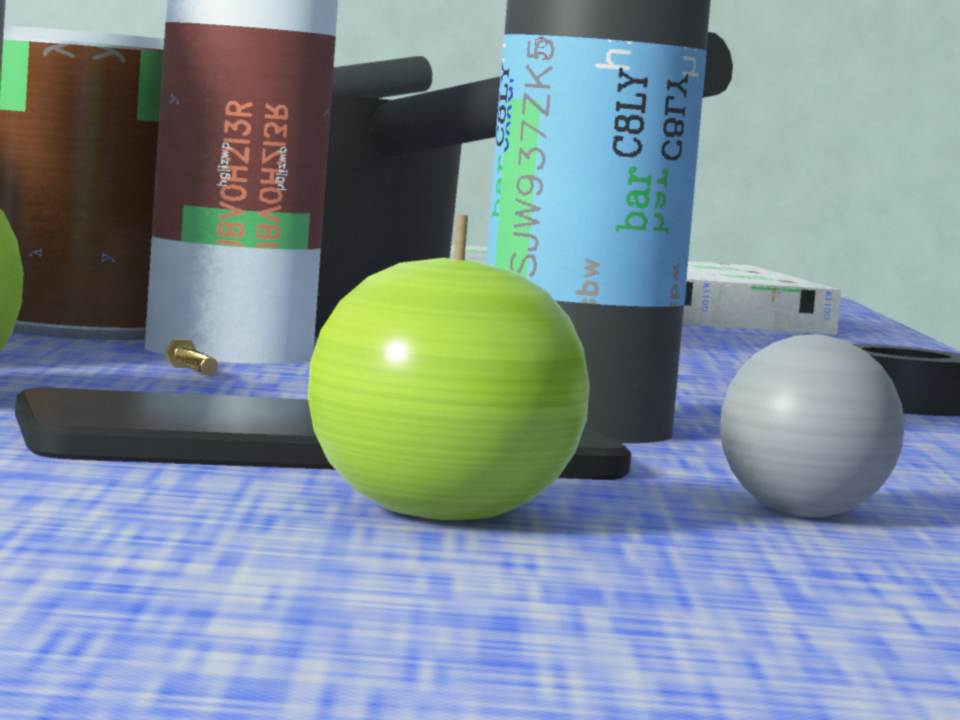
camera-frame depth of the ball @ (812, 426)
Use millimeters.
535
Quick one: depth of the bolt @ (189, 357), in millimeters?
748
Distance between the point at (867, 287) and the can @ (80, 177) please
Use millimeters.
3518
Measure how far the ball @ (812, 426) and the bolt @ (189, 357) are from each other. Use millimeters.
274
